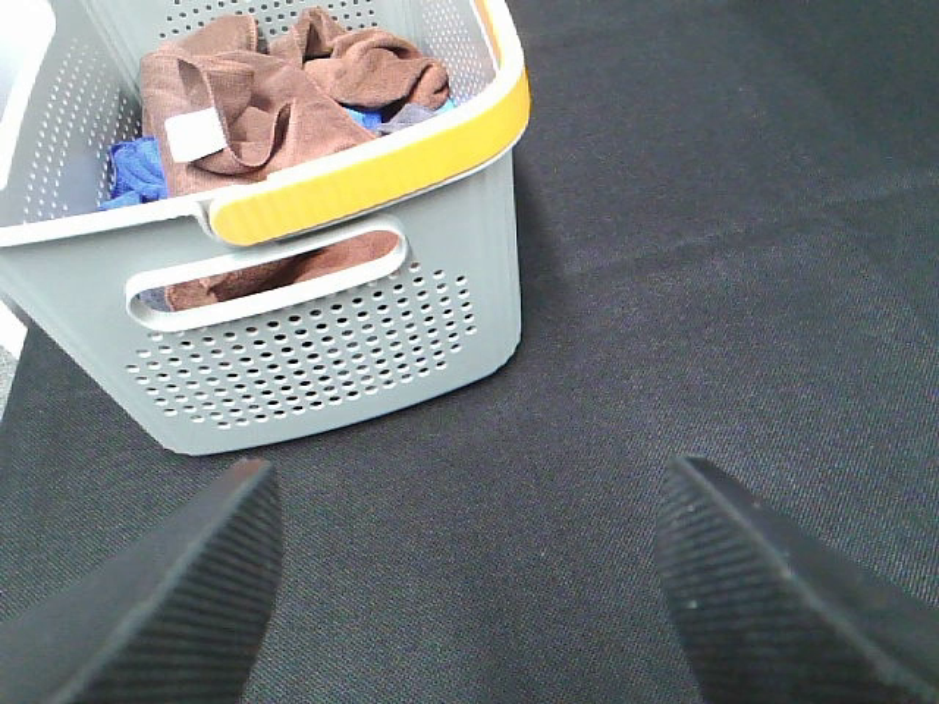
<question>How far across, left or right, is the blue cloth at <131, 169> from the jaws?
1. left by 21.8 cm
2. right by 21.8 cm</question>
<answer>1. left by 21.8 cm</answer>
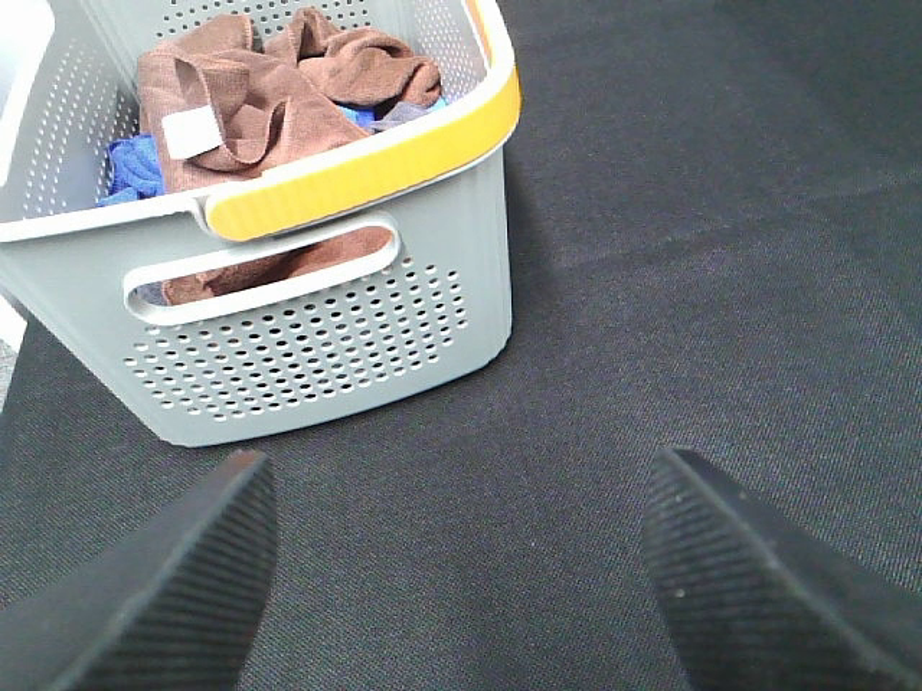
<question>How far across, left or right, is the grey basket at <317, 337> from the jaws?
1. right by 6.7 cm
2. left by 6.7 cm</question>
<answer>2. left by 6.7 cm</answer>
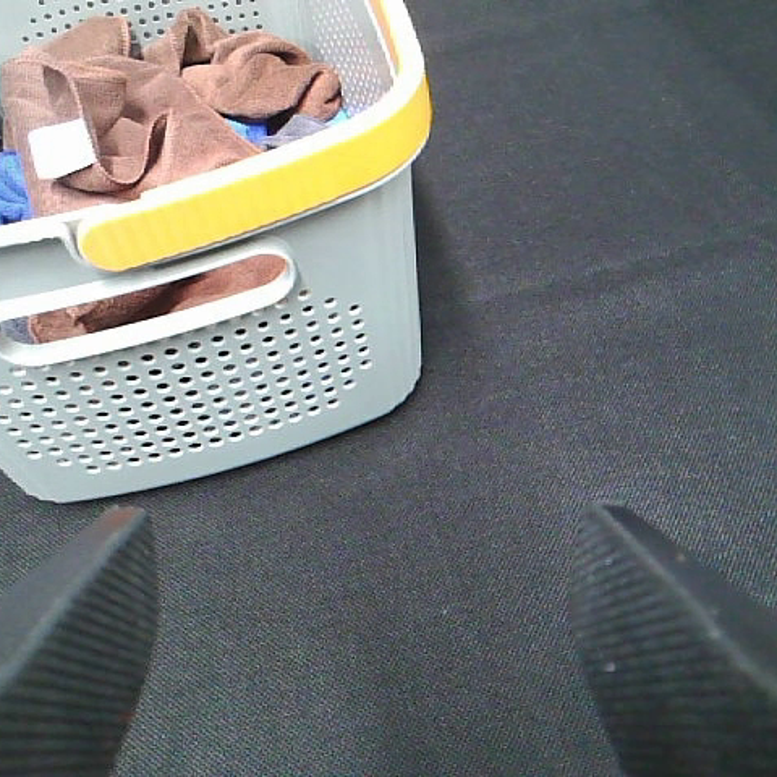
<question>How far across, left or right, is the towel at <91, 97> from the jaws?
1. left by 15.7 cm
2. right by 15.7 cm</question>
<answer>1. left by 15.7 cm</answer>
